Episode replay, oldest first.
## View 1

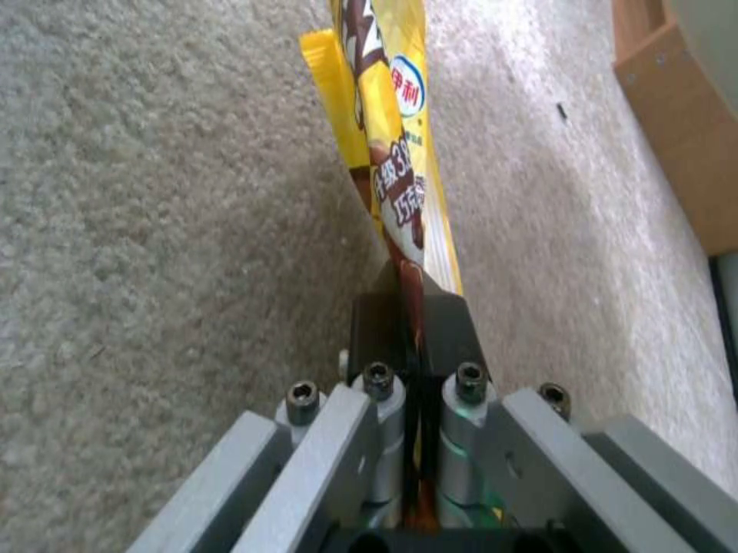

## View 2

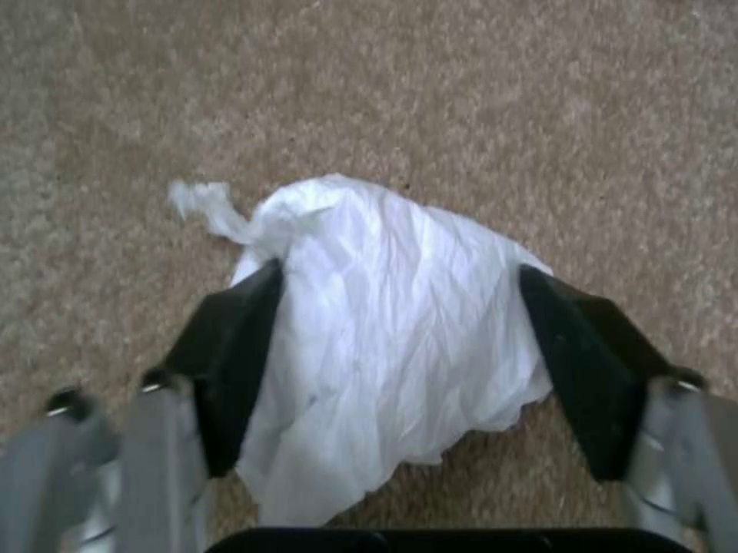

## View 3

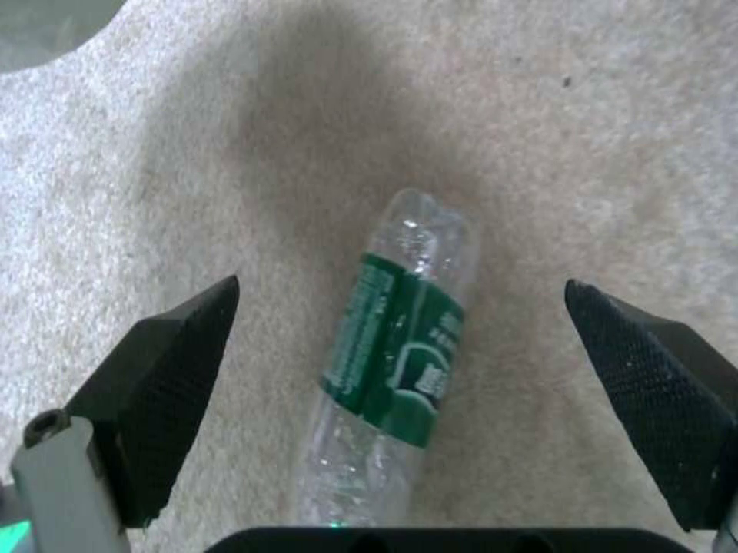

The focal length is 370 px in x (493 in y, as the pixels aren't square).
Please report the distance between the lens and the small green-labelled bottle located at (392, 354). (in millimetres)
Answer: 162 mm
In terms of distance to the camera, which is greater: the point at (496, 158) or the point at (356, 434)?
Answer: The point at (496, 158)
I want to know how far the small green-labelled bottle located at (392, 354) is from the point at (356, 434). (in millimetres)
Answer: 32 mm
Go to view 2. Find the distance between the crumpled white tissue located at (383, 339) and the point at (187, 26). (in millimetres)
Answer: 124 mm
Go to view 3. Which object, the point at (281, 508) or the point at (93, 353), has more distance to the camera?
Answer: The point at (93, 353)
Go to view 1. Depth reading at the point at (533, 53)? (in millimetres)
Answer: 309 mm
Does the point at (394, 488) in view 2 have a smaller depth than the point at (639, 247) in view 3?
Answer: Yes
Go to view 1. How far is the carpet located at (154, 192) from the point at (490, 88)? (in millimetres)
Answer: 212 mm
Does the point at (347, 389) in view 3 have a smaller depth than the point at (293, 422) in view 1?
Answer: No
